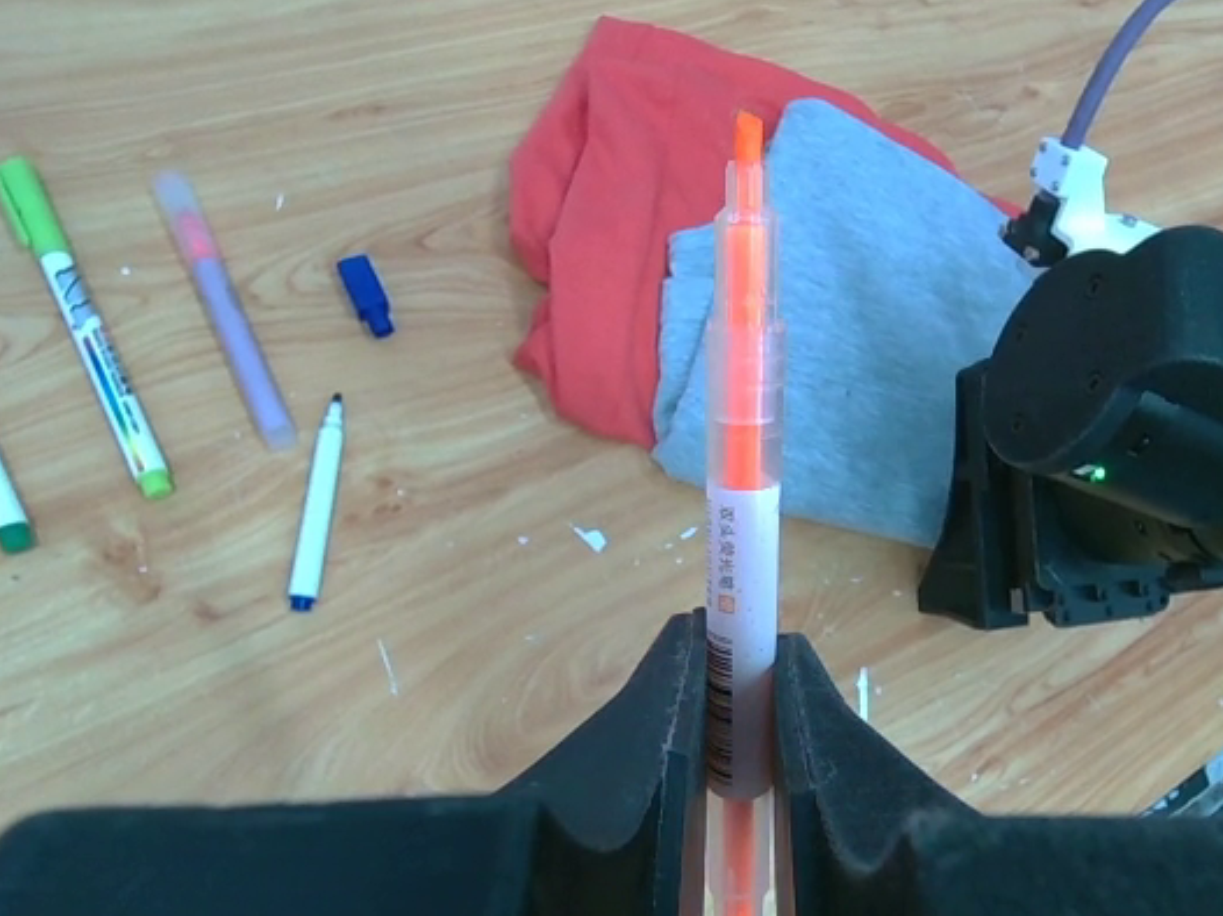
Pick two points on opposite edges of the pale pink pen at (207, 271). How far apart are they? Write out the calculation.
Physical size ≈ 12.0 cm
Edges: (166, 173), (283, 447)
Apparent size = √((283 - 166)² + (447 - 173)²) = 298 px
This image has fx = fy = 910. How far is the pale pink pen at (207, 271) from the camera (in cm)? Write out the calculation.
Distance = focal length · physical size / apparent size = 910 · 12.0 / 298 = 36.6 cm
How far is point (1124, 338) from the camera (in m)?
0.202
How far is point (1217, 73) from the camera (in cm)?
59.8
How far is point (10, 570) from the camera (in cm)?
31.0
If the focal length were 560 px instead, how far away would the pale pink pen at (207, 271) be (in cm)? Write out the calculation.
Distance = focal length · physical size / apparent size = 560 · 12.0 / 298 = 22.6 cm
